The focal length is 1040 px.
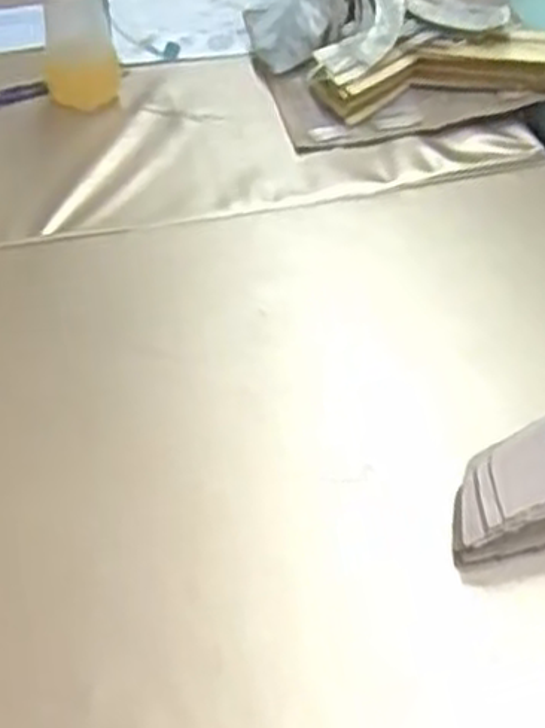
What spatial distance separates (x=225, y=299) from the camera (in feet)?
2.33

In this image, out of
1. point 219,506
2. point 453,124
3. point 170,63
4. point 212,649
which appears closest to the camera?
point 212,649

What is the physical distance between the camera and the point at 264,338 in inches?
26.98

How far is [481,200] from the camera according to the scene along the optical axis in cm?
79.4

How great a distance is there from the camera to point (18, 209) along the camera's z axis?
813 millimetres

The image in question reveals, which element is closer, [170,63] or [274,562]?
[274,562]

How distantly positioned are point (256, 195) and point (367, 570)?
0.35 m

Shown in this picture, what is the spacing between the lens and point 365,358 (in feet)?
2.21

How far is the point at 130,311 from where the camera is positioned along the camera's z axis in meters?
0.70

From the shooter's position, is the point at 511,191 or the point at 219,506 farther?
the point at 511,191

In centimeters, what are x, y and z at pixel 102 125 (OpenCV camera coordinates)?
(-14.7, -20.5, 89.6)

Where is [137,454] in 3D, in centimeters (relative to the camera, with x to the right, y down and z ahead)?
(-7.7, 5.2, 60.1)

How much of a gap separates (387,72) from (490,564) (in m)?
0.48

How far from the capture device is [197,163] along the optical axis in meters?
0.84

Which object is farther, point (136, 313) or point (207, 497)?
point (136, 313)

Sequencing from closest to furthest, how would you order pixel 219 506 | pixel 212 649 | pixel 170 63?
pixel 212 649 → pixel 219 506 → pixel 170 63

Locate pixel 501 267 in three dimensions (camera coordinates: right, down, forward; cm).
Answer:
(15.8, -6.7, 71.9)

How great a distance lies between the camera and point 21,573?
54.3 cm

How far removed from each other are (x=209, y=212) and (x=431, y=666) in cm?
40.7

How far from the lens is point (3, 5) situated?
1050 millimetres

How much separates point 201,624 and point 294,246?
333mm

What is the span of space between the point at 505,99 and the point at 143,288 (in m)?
0.36

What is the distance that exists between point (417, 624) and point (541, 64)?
52.8 centimetres
